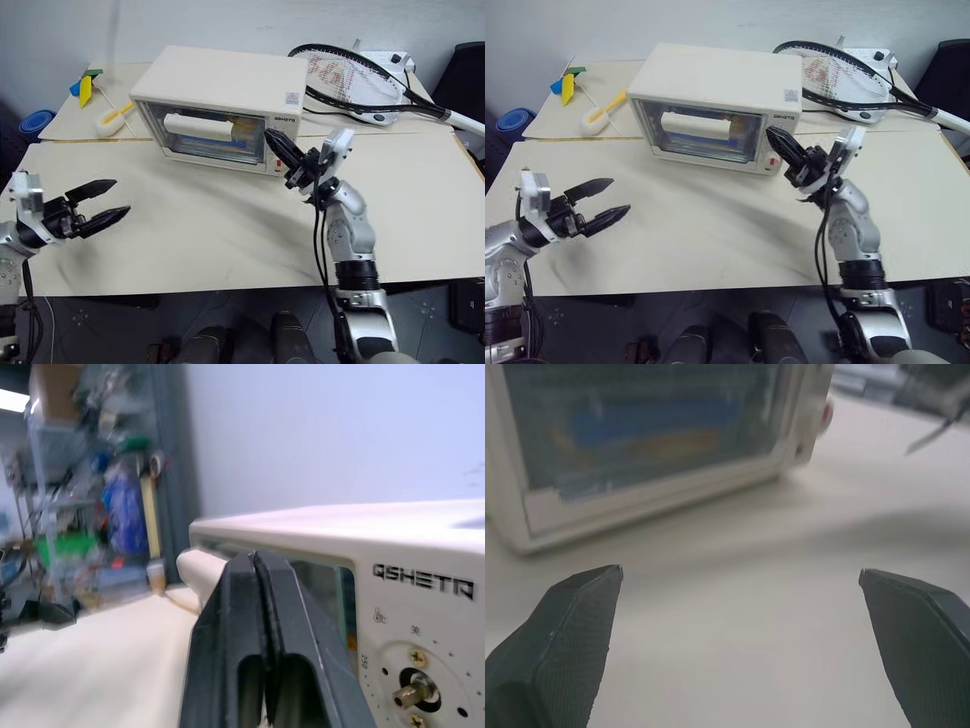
Query: Find the distance between pixel column 558, row 484 and the camera. Report lengths in millimetres.
Result: 236
Query: Could you tell me how far apart pixel column 926, row 671 and pixel column 895, row 627 really are (millimetres)?
Result: 14
Query: Which one's further back, pixel column 509, row 385 or pixel column 895, row 627?
Result: pixel column 509, row 385
Query: How far from the camera would you say pixel column 944, row 640 is (millimetres)?
Result: 67
Query: Give me the depth of pixel column 550, row 634. Report lengths in millimetres.
Result: 61
Query: Given 200 mm, is pixel column 926, row 671 nearer the camera than that?
Result: Yes
Query: Pixel column 944, row 611 is how far from the camera (millimetres)?
Result: 71
Query: Straight-line distance, pixel column 558, row 484 to pixel column 509, row 385 (millimetres)?
Result: 65
